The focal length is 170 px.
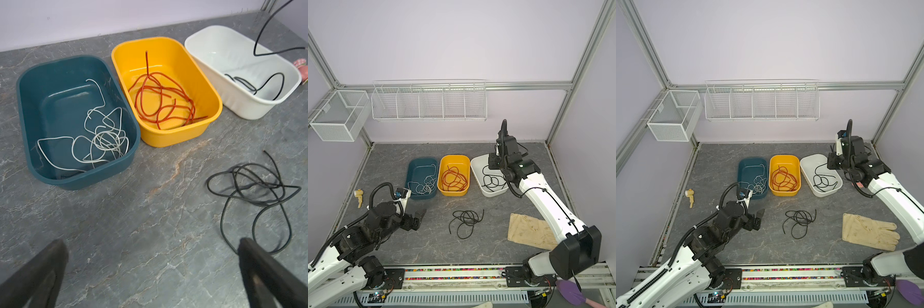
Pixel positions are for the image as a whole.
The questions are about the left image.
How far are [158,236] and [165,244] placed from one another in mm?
15

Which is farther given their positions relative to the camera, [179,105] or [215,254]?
[179,105]

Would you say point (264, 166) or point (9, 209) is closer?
point (9, 209)

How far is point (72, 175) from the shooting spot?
290 mm

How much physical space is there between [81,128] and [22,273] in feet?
0.980

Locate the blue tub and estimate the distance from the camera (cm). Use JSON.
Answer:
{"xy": [48, 88], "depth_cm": 35.0}

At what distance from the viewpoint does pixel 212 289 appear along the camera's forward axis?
0.793 ft

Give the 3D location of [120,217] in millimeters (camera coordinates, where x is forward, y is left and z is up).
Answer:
(273, 53, -93)

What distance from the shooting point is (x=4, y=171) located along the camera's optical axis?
288 millimetres

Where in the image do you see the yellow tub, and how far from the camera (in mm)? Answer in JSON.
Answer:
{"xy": [168, 56], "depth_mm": 422}

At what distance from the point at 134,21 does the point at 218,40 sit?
0.272 meters

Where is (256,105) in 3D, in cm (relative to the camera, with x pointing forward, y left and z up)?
(34.2, -19.9, 8.9)

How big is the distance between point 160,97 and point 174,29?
29.9cm

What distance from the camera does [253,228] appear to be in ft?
0.905

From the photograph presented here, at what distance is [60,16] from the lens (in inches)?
17.92

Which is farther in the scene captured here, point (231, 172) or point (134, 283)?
point (231, 172)

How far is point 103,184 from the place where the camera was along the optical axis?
0.295 metres

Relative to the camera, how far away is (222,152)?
0.346m

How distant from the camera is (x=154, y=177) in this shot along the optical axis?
309mm
